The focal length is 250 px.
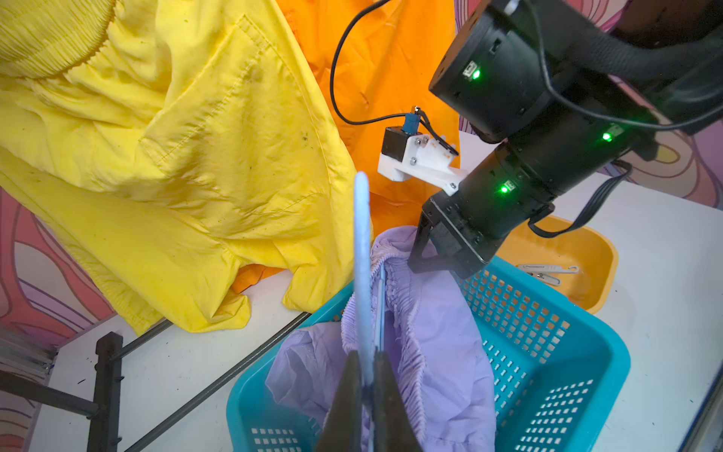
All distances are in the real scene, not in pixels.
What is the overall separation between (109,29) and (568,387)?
19.77 inches

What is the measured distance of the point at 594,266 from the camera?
381 millimetres

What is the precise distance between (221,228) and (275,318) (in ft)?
0.664

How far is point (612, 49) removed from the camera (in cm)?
13.0

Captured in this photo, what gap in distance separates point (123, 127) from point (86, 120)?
0.037 metres

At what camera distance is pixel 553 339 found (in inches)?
11.69

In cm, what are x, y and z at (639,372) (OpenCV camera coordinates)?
(33.5, 17.1, 30.5)

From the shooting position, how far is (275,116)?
0.229 metres

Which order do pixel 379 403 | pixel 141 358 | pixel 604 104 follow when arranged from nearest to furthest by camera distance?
1. pixel 379 403
2. pixel 604 104
3. pixel 141 358

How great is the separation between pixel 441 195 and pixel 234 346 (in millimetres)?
431

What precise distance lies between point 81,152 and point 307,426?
1.258ft

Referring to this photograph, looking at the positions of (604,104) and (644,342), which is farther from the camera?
(644,342)

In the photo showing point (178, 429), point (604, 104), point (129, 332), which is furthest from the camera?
point (129, 332)

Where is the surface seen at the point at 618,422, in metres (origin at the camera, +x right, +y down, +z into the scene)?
(0.284, 0.208, 0.280)

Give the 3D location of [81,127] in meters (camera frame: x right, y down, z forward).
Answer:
(-0.267, -0.084, 0.239)

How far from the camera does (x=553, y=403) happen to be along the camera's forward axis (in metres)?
0.271

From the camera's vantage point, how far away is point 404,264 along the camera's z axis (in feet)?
0.939

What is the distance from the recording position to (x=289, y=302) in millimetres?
456

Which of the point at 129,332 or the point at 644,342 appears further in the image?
the point at 129,332

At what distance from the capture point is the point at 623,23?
139mm

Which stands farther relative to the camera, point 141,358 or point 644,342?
point 141,358

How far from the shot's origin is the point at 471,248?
0.198 m

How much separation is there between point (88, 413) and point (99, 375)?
0.071 metres
